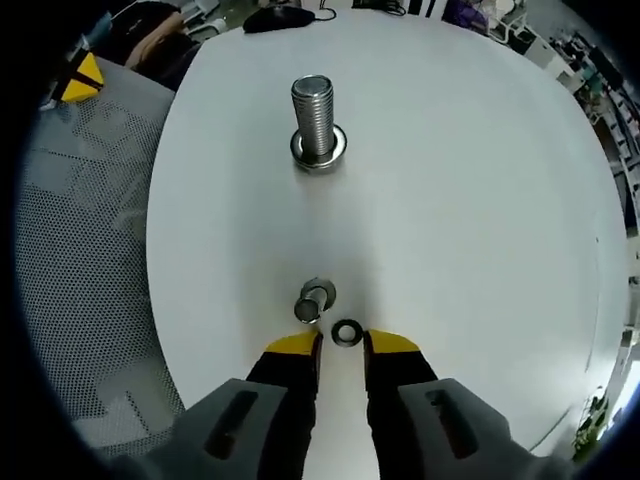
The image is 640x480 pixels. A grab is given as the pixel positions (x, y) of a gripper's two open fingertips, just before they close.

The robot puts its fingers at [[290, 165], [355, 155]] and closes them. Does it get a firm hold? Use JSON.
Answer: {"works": false, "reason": "slips"}

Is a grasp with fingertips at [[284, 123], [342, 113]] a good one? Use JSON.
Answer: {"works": true}

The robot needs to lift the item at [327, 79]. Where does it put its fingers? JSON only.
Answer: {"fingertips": [[278, 132], [353, 123]]}

